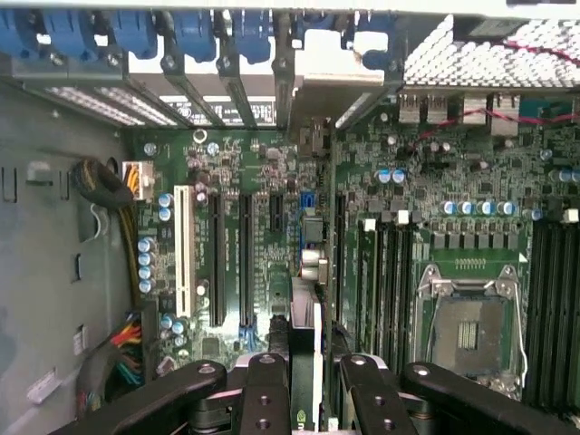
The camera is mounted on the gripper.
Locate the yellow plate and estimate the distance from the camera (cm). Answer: I don't see any yellow plate in this image.
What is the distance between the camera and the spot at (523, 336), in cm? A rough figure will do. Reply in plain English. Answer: I'd say 26 centimeters.
